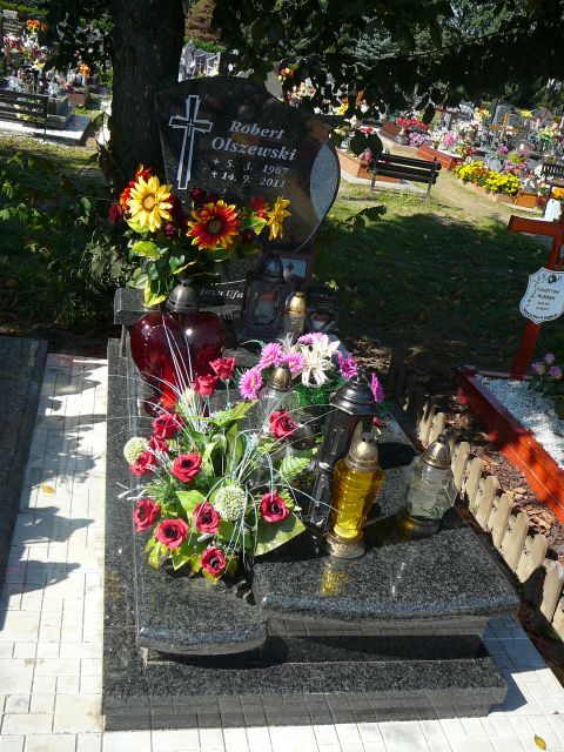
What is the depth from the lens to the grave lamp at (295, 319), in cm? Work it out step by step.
Edge pixels: (298, 291), (292, 341)
Real size parallel to the image plane ≈ 21.3 cm
Apparent size = √((298 - 292)² + (341 - 291)²) = 50 px
Focal length ≈ 760 px
Distance = focal length · real size / apparent size = 760 · 21.3 / 50 = 323.8 cm
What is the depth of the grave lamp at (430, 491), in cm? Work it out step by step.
Edge pixels: (443, 433), (420, 537)
Real size parallel to the image plane ≈ 28.3 cm
Apparent size = √((443 - 420)² + (537 - 433)²) = 107 px
Distance = focal length · real size / apparent size = 760 · 28.3 / 107 = 201.0 cm
